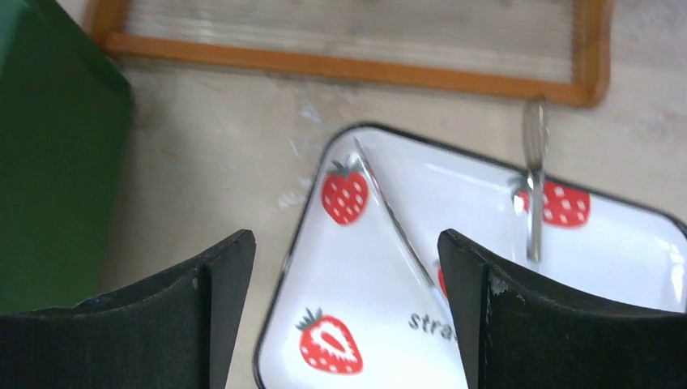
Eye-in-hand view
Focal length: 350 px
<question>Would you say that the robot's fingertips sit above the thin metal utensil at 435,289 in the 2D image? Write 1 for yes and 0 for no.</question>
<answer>1.</answer>
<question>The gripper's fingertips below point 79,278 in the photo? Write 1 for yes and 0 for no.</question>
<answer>0.</answer>
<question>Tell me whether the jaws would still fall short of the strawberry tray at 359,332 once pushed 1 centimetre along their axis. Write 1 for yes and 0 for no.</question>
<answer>1</answer>
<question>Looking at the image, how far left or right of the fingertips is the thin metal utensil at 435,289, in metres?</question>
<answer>0.080 metres right, approximately.</answer>
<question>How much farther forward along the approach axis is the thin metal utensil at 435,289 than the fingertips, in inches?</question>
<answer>Roughly 2.1 inches.</answer>
